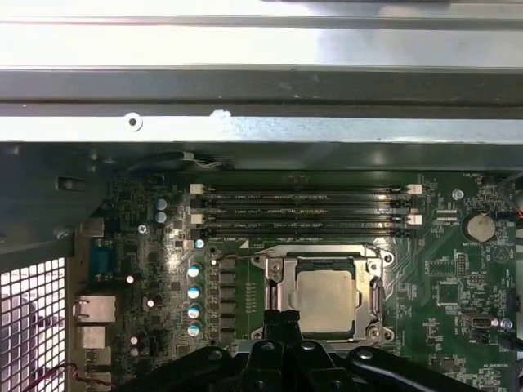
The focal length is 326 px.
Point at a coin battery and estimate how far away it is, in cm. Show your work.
Location: (479, 227)
Endpoints: (463, 227), (495, 227)
Size in the image = 495 − 463 = 32 px
True size ≈ 2.3 cm
Depth = focal length × true size ÷ size in the image = 326 × 2.3 ÷ 32 = 23.4 cm
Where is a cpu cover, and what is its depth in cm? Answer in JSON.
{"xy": [275, 295], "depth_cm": 22.6}
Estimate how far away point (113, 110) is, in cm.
8.4
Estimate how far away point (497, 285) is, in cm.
23.5
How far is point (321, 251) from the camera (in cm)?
23.1
